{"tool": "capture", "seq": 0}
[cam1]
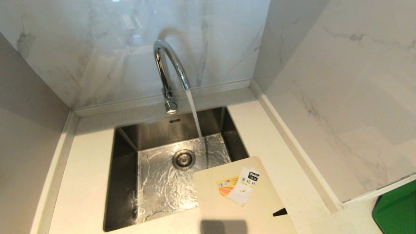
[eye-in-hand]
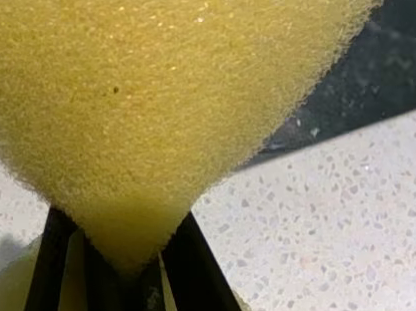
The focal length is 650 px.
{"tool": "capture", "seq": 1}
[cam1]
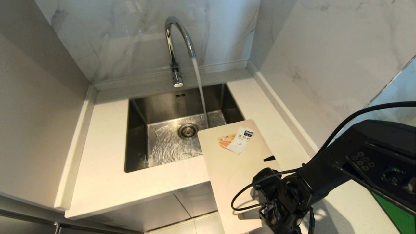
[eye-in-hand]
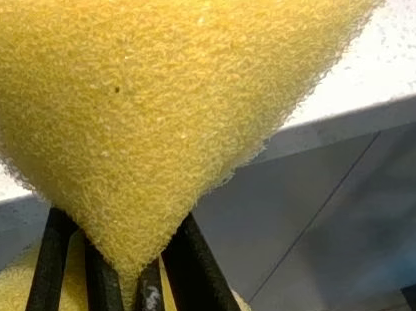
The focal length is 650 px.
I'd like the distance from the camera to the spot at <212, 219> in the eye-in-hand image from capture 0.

34.1 centimetres

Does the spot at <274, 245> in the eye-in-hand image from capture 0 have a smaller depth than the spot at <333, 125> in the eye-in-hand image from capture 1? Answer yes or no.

yes

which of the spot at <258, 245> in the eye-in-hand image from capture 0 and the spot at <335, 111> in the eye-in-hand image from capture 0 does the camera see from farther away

the spot at <335, 111> in the eye-in-hand image from capture 0

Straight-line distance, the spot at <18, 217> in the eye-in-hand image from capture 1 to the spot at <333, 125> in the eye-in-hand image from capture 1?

20.9 centimetres

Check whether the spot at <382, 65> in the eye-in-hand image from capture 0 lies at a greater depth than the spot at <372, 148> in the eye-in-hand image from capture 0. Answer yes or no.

yes

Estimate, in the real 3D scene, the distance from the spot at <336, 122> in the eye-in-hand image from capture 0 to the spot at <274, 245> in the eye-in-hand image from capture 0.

30.0 centimetres

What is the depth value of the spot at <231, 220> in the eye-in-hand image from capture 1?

58.6 centimetres

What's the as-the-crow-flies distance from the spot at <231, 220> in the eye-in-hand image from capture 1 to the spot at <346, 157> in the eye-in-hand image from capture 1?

10.9 centimetres

